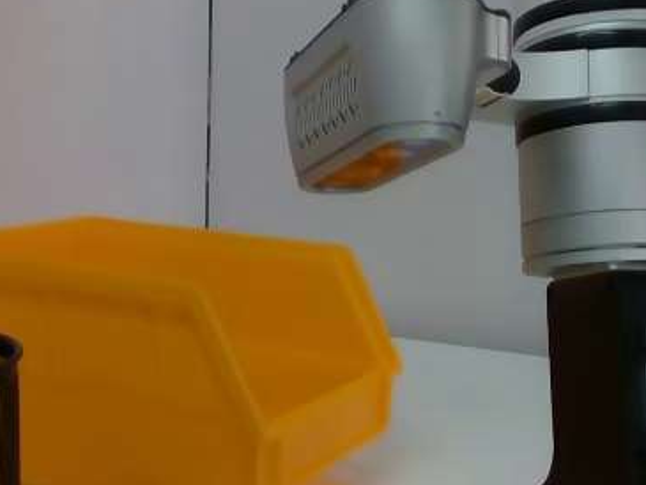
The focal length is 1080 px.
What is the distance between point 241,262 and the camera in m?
0.600

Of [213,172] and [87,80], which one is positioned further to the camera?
[213,172]

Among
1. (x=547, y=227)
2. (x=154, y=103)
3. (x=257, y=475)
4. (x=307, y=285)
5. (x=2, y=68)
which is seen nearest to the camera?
(x=547, y=227)

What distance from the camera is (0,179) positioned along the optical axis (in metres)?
0.715

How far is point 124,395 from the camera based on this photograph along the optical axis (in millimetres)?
494

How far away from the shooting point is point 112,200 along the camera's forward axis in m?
0.834

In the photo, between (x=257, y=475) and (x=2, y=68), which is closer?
(x=257, y=475)

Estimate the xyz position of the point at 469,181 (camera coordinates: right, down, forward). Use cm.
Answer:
(12.1, -5.0, 88.3)

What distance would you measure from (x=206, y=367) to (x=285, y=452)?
0.167 feet

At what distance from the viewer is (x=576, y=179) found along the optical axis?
307mm

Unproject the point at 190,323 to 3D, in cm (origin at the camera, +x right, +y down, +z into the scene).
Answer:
(-5.7, 3.5, 46.5)

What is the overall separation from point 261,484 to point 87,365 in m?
0.102

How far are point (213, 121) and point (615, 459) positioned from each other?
0.703m

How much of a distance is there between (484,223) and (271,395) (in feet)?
1.138

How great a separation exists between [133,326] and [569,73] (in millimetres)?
248

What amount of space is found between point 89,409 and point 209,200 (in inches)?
18.68

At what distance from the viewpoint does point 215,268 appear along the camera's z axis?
1.996ft

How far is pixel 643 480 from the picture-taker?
0.956 feet

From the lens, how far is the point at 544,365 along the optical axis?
819mm

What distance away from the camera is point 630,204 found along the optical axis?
302 mm

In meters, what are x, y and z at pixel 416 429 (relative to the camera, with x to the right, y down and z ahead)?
(0.058, 0.115, 0.657)

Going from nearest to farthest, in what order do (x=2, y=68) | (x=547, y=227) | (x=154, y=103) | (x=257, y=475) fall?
1. (x=547, y=227)
2. (x=257, y=475)
3. (x=2, y=68)
4. (x=154, y=103)

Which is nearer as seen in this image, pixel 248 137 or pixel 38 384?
pixel 38 384
